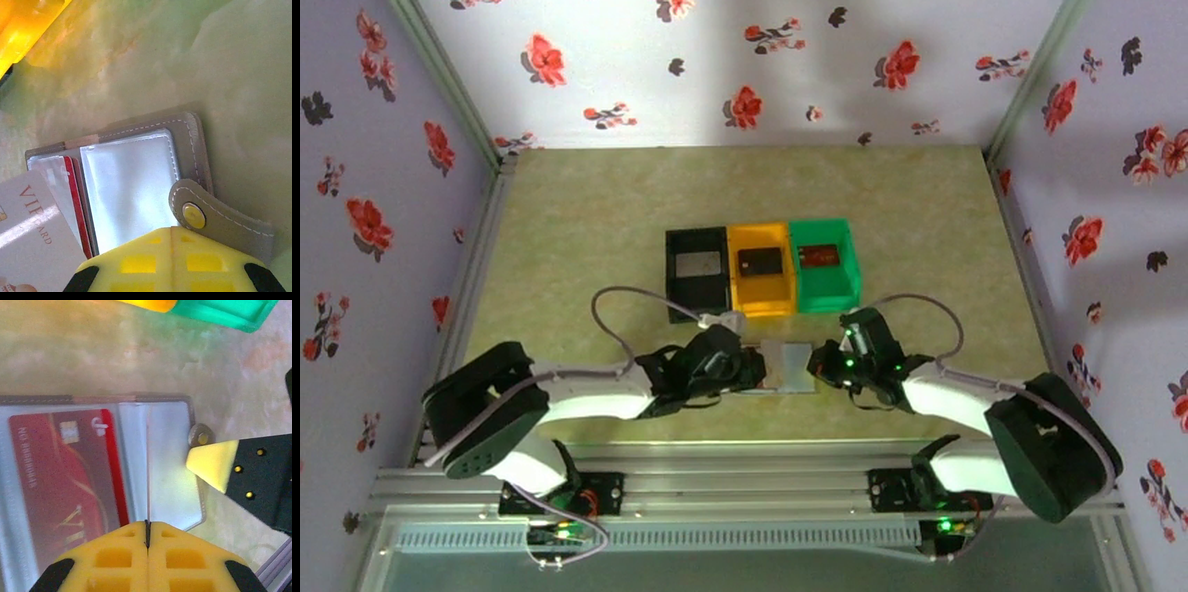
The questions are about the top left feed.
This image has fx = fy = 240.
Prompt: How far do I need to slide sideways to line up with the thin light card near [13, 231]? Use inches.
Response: left: 3.3

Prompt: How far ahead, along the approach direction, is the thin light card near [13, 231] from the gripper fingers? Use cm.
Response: 2.5

